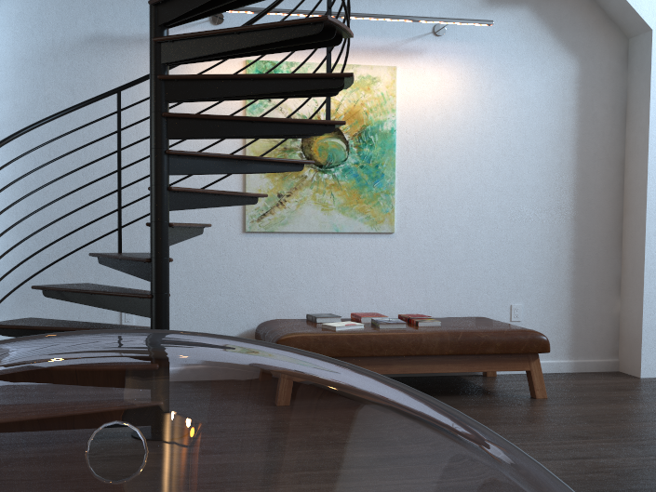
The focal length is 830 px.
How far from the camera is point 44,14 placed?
552 cm

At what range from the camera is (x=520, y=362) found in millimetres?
5365

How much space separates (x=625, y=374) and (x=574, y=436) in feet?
7.14

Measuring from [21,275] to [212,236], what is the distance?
4.33 feet

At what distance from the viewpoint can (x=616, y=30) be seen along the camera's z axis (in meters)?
6.40

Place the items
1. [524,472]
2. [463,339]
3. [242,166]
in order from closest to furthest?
[524,472]
[242,166]
[463,339]

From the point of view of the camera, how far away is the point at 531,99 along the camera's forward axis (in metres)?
6.27

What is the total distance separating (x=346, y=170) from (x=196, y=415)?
5.47m

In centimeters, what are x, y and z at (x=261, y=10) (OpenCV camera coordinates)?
(-44, -156, 554)

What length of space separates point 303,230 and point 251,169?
1362mm

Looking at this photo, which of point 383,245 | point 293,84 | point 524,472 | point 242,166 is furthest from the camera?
point 383,245

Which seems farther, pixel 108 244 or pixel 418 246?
pixel 418 246

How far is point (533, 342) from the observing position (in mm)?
5328

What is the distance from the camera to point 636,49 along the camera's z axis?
6.32m

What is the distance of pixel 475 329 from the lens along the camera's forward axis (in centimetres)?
533

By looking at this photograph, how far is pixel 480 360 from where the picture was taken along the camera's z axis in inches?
209

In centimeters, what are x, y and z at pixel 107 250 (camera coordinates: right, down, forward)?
(-152, 3, 563)

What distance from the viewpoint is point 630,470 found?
3.78 meters

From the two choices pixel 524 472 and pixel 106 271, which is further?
pixel 106 271

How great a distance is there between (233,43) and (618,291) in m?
3.88

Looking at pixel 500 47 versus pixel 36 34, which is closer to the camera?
pixel 36 34

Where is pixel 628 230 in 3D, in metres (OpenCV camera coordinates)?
(2.28, -0.12, 6.38)

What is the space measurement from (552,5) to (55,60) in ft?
11.9
